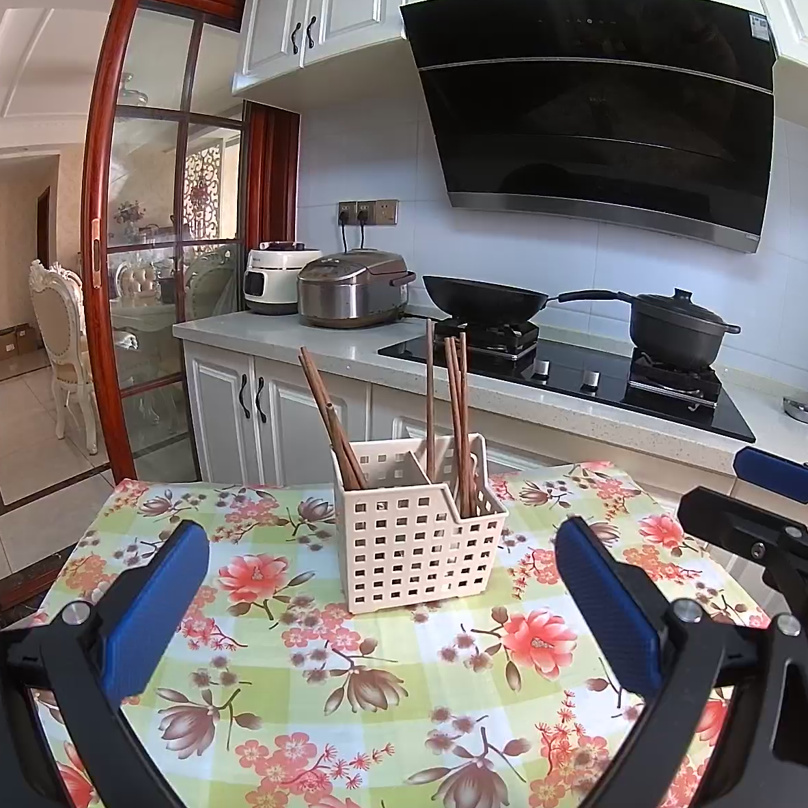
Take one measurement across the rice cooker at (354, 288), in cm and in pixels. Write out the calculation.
Physical size ≈ 31.6 cm
Edge pixels: (299, 292), (407, 285)
Size in pixels = sqrt((407 - 299)^2 + (292 - 285)^2) = 108 px
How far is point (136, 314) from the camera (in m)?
1.257
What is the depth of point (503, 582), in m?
0.409
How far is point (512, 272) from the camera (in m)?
1.188
